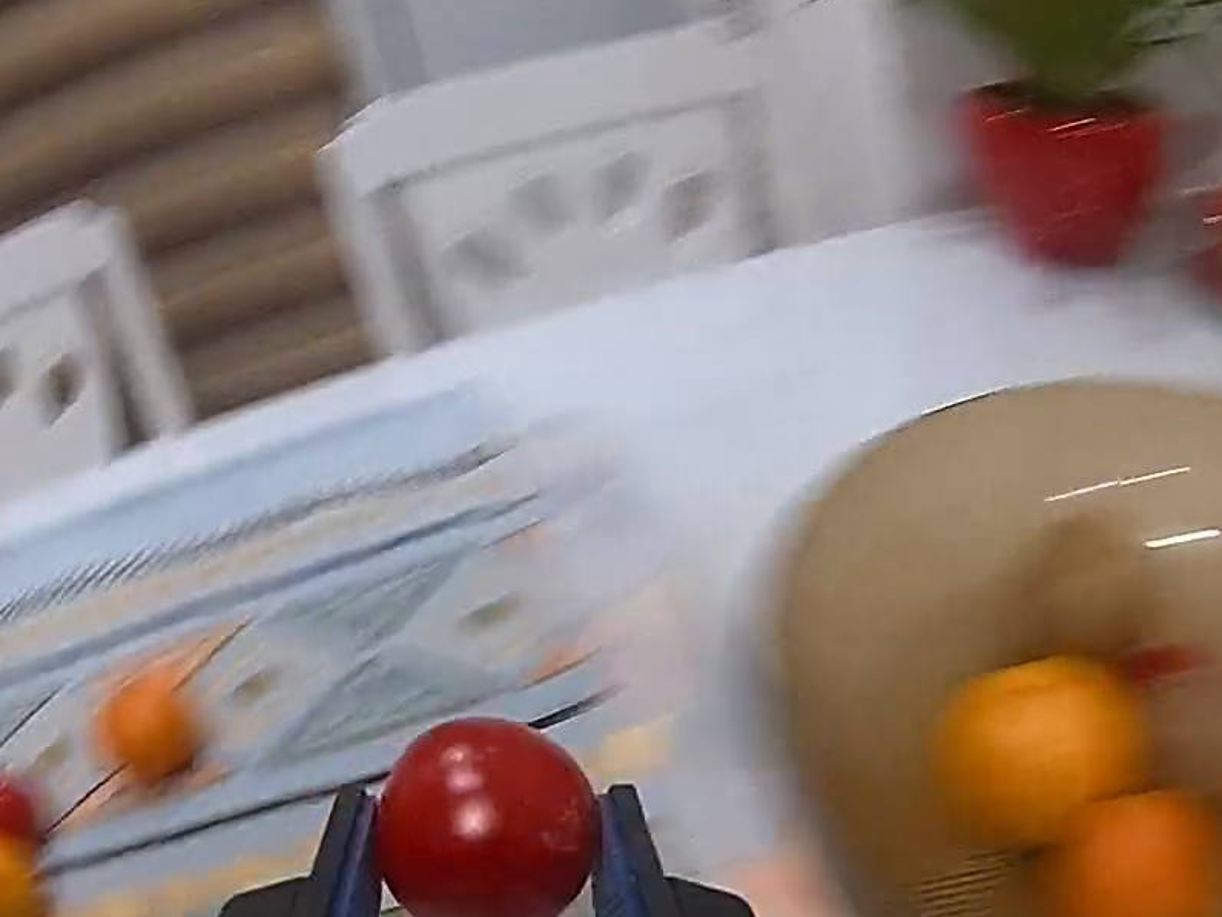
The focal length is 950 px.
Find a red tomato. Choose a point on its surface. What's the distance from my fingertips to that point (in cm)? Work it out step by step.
Where the fingertips would meet: at (487, 842), depth ≈ 12.9 cm
Red tomato: at (487, 825), depth ≈ 11.0 cm
Forward = object depth − fingertip depth = 11.0 − 12.9 = -1.9 cm
Right of the fingertips ≈ 0.0 cm
Down from the fingertips ≈ -0.7 cm
Total distance = √(forward² + right² + down²) = √((-1.9)² + 0.0² + (-0.7)²) = 2.0 cm
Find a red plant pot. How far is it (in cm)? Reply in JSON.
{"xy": [1064, 180], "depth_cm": 49.3}
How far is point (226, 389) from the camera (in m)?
1.94
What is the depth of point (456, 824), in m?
0.11
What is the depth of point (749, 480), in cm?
43.9
